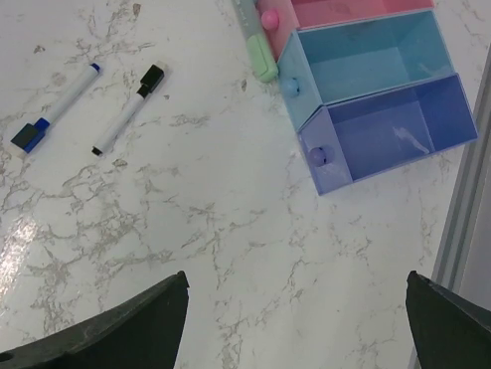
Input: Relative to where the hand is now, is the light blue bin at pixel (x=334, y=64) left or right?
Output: right
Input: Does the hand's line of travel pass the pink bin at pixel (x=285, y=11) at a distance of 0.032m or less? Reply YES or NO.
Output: YES
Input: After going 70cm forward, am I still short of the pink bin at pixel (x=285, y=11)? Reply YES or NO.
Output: NO
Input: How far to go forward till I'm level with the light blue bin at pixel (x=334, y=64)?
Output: 35.5cm
